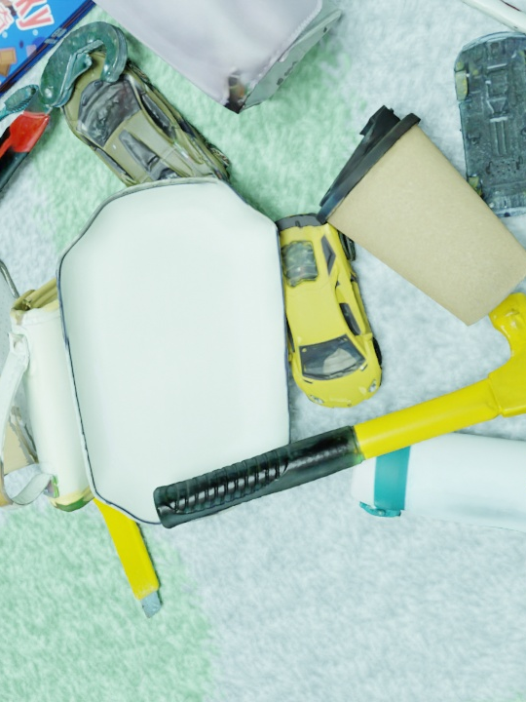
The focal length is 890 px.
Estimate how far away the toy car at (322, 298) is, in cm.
66.1
